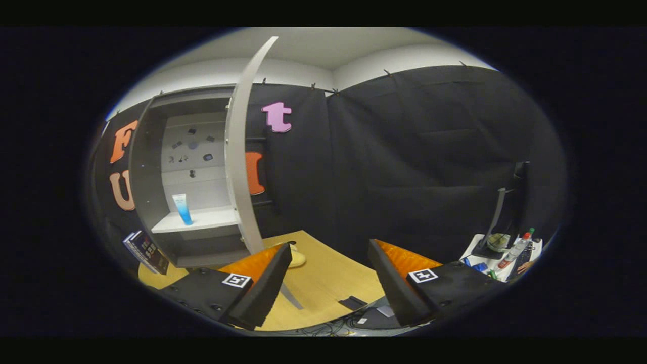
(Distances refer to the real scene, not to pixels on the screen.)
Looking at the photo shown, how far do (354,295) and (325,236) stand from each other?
0.90 metres

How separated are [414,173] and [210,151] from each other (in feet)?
3.65

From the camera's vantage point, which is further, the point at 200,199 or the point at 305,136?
the point at 305,136

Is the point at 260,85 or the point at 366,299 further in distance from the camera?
the point at 260,85

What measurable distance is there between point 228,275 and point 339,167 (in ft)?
4.09

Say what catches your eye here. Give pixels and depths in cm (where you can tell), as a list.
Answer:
- blue tube (183, 209)
- wooden table (328, 278): 57.0 cm
- white shelf (201, 219): 48.8 cm
- small white side table (477, 260)
- grey cabinet (152, 167)

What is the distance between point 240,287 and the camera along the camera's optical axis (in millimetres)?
65

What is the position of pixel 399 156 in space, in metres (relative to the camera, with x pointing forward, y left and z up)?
(0.936, -0.440, 0.227)

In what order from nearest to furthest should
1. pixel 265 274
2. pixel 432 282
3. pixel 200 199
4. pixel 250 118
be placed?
pixel 432 282 < pixel 265 274 < pixel 200 199 < pixel 250 118

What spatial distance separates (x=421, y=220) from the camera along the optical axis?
0.85 m

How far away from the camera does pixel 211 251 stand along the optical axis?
57.7 centimetres

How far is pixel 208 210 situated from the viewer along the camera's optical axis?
2.014 feet

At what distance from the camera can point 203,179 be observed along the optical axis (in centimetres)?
63.4

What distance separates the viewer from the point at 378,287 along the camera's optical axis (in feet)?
1.59

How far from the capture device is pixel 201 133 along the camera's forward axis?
0.60m

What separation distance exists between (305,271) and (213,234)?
1.728 ft

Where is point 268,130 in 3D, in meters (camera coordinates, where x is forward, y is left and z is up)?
(1.033, 0.414, 0.465)

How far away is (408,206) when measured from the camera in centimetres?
90.1
